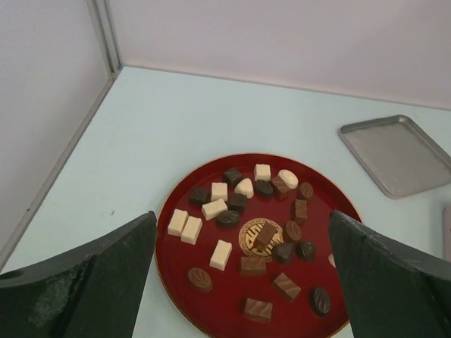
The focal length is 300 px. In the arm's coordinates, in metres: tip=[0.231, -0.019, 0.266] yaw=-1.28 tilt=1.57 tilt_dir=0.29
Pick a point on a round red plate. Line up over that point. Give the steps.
Round red plate: pixel (220, 311)
Spot straight below the gripper: (222, 334)
Gap right in the image ≈ -0.005 m
Gap up in the image ≈ 0.029 m
Image right, in the arm's axes = (cos(yaw), sin(yaw)) = (cos(-1.28), sin(-1.28)) = (0.287, -0.958)
Image up, in the arm's axes = (-sin(yaw), cos(yaw)) = (0.958, 0.287)
Move = gap right × image right + gap up × image up = -0.005 × (0.287, -0.958) + 0.029 × (0.958, 0.287) = (0.026, 0.013) m
New position = tip + move = (0.231, -0.019) + (0.026, 0.013) = (0.257, -0.006) m
Length of the move = √(0.026² + 0.013²) = 0.029 m
Lined up before moving (within 0.02 m)? 0.029 ≥ 0.02, so no
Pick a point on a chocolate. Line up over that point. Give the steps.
Chocolate: pixel (254, 264)
Spot straight below the gripper: (222, 334)
Gap right in the image ≈ 0.038 m
Gap up in the image ≈ 0.084 m
Image right, in the arm's axes = (cos(yaw), sin(yaw)) = (cos(-1.28), sin(-1.28)) = (0.287, -0.958)
Image up, in the arm's axes = (-sin(yaw), cos(yaw)) = (0.958, 0.287)
Move = gap right × image right + gap up × image up = 0.038 × (0.287, -0.958) + 0.084 × (0.958, 0.287) = (0.091, -0.012) m
New position = tip + move = (0.231, -0.019) + (0.091, -0.012) = (0.322, -0.031) m
Length of the move = √(0.091² + (-0.012)²) = 0.092 m
Lined up before moving (within 0.02 m)? 0.092 ≥ 0.02, so no
